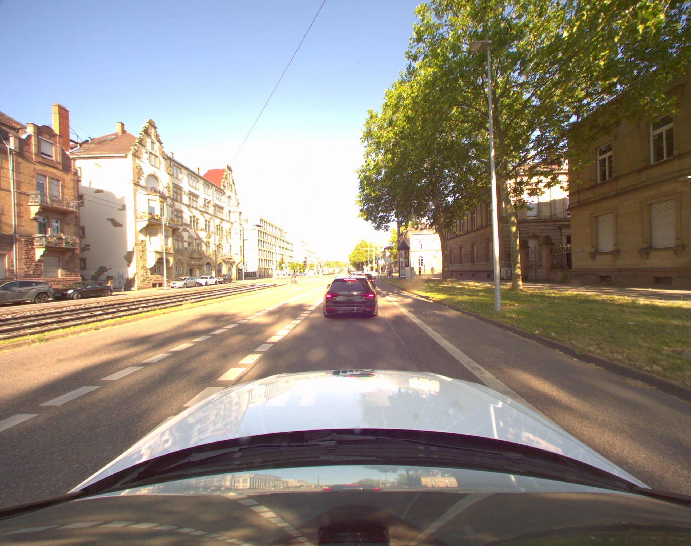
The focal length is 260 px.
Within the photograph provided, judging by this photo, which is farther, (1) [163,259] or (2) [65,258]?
(1) [163,259]

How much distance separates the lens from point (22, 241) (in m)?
20.5

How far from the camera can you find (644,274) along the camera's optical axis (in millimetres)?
12354

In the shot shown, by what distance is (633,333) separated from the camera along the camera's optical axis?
4958 mm

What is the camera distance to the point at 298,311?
406 inches

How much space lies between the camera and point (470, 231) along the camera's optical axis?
30.0 metres

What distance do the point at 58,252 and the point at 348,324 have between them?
98.9ft

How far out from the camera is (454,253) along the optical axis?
3564 cm

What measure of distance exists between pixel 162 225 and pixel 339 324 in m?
36.6

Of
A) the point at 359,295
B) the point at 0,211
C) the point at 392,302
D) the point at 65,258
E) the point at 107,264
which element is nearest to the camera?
the point at 359,295

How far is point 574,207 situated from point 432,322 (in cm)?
1513

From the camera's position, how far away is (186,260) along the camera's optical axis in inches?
1599

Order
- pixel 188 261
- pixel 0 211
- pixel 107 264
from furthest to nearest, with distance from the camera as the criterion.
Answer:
1. pixel 188 261
2. pixel 107 264
3. pixel 0 211

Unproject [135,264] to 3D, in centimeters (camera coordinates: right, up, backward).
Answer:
(-2558, 87, -3080)

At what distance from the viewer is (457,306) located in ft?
32.9

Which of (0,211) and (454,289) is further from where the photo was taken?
(0,211)

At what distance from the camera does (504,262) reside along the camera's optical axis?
23993 mm

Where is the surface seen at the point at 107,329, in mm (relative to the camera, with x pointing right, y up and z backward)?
(-6750, -1593, -7196)

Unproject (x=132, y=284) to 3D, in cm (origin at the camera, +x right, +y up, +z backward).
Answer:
(-2586, -148, -3069)

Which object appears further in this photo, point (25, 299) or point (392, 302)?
point (25, 299)

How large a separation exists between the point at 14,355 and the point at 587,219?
2335cm

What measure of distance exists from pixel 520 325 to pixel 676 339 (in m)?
2.36

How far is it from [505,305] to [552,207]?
2060 centimetres
